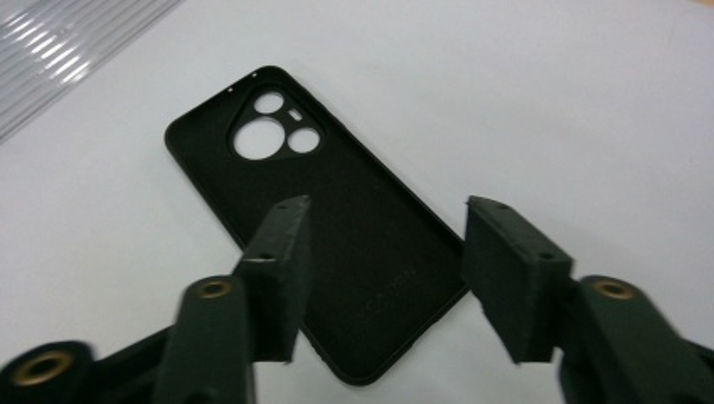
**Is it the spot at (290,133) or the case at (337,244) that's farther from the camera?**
the spot at (290,133)

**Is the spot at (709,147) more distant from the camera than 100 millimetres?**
yes

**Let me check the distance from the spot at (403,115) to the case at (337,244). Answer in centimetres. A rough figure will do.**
9 centimetres

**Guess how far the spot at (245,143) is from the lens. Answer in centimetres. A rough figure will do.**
21 centimetres

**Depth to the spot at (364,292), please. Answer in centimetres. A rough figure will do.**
17 centimetres

